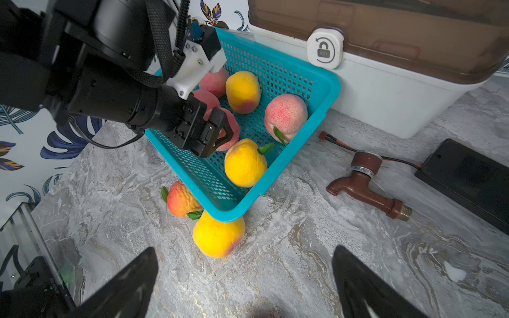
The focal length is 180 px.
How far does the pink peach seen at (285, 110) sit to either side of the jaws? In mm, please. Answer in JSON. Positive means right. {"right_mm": 60}
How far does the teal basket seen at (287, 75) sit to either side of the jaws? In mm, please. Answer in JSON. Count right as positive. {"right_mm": 71}
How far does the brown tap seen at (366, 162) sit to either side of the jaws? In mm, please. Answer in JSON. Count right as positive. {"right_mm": 181}
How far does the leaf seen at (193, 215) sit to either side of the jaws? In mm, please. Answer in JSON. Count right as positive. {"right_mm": -90}
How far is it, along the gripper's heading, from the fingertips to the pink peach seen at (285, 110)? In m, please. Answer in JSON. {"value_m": 0.227}
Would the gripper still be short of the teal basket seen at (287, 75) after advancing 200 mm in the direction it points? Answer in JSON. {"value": true}
